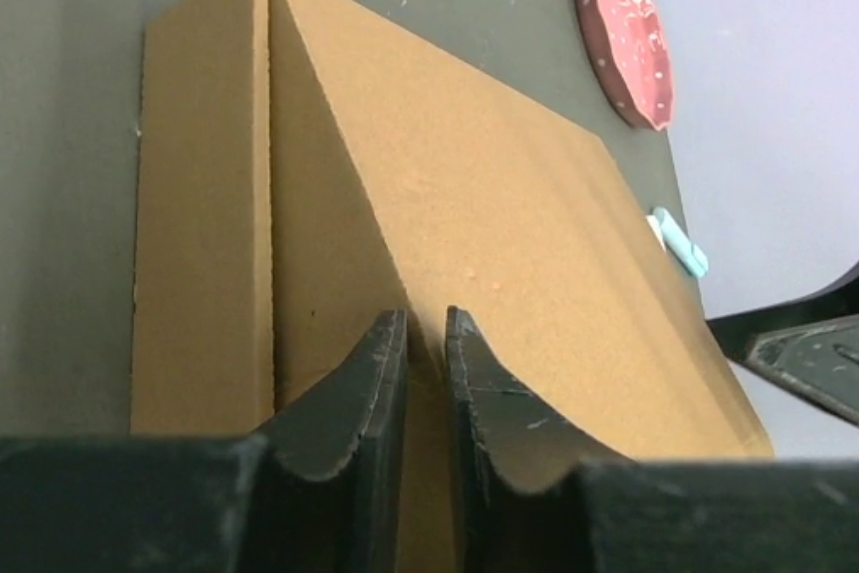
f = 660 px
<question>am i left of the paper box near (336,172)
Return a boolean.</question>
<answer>False</answer>
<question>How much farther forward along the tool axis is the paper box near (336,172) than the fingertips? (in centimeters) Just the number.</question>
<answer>3.9</answer>
